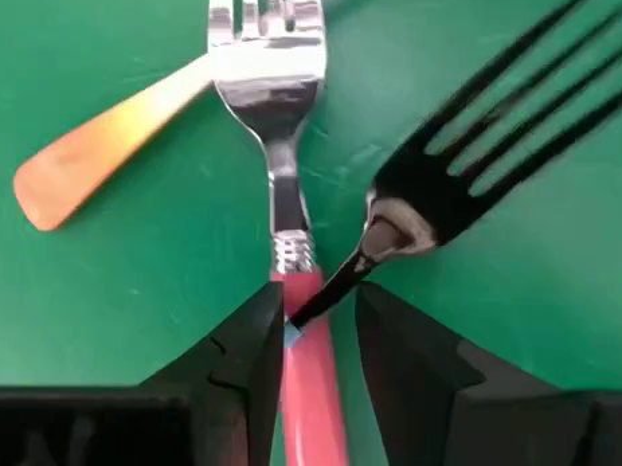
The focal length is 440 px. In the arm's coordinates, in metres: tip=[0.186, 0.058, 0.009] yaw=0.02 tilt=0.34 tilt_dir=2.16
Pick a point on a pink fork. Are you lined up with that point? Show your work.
Pink fork: pixel (294, 292)
Where the gripper would land: (322, 297)
Error right in the image ≈ -0.008 m
Error up in the image ≈ 0.001 m
Image right, in the arm's axes = (cos(yaw), sin(yaw)) = (cos(0.02), sin(0.02)) = (1.000, 0.020)
Image up, in the arm's axes = (-sin(yaw), cos(yaw)) = (-0.020, 1.000)
Move = error right · image right + error up · image up = -0.008 · (1.000, 0.020) + 0.001 · (-0.020, 1.000) = (-0.008, 0.001) m
Target = tip + move = (0.186, 0.058) + (-0.008, 0.001) = (0.178, 0.059) m
Distance to move = √((-0.008)² + 0.001²) = 0.008 m
Lined up (within 0.02 m)? 0.008 < 0.02, so yes
